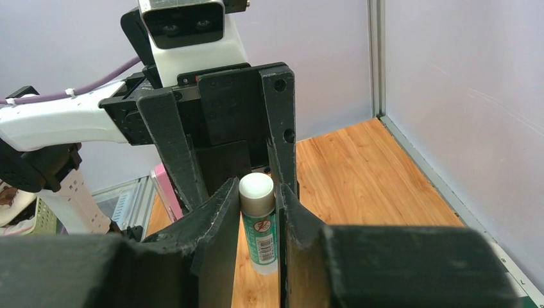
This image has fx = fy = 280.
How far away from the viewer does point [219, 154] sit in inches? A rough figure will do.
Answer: About 8 inches.
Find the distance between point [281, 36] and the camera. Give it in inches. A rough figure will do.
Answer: Depth: 27 inches.
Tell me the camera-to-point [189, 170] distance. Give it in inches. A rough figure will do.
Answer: Point [189, 170] sits about 7 inches away.
